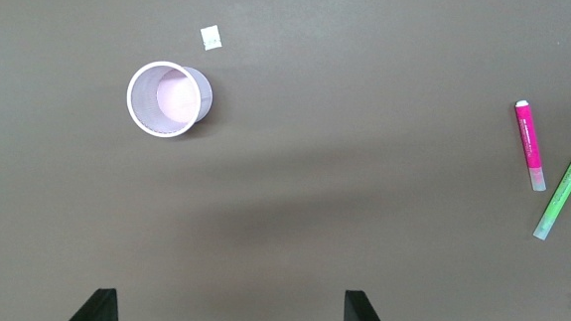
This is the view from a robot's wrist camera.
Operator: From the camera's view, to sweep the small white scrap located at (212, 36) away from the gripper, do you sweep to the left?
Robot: Yes.
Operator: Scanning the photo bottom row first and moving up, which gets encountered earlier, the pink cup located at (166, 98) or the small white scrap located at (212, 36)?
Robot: The pink cup.
